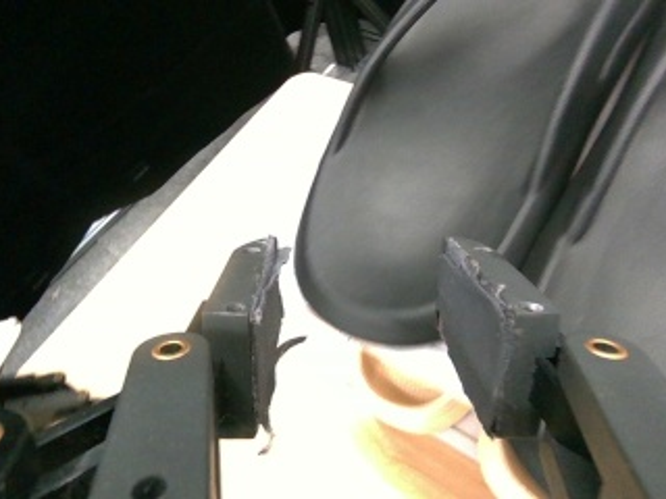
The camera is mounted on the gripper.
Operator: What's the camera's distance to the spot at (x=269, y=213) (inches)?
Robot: 17.5 inches.
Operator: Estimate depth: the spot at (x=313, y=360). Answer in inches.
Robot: 14.0 inches.
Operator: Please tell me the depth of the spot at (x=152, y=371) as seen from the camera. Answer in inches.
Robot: 2.5 inches.
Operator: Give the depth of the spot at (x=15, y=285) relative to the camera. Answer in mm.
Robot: 1217 millimeters.
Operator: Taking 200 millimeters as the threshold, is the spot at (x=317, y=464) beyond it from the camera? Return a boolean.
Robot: True
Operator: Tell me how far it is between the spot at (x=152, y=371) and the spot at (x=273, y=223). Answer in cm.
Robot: 37.8 centimeters.
